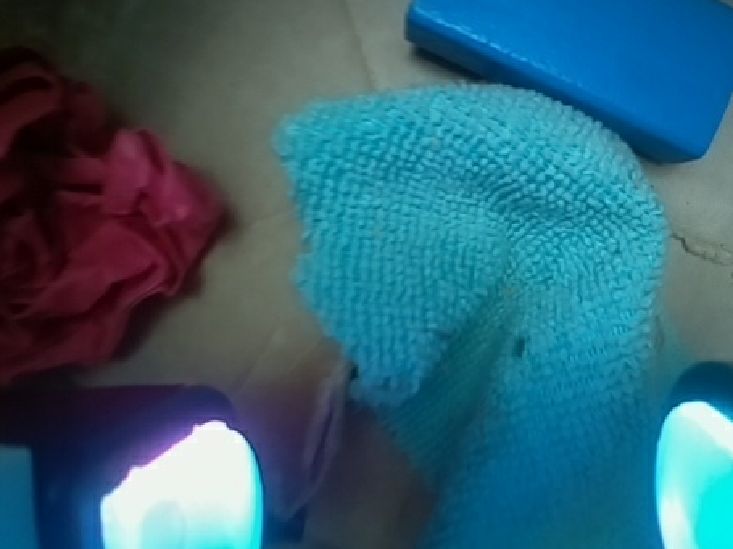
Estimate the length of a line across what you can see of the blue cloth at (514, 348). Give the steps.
Physical span ~ 5.3 cm
Endpoints: (345, 355), (654, 343)
Span in pixels = sqrt((654 - 345)**2 + (355 - 343)**2) = 309 px
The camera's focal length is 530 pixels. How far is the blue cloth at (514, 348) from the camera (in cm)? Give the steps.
Distance = focal length * physical span / span in pixels = 530 * 5.3 / 309 = 9.1 cm
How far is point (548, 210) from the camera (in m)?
0.099
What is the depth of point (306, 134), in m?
0.085
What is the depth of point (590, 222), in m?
0.098
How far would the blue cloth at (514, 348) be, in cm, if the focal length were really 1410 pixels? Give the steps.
Distance = focal length * physical span / span in pixels = 1410 * 5.3 / 309 = 24.2 cm
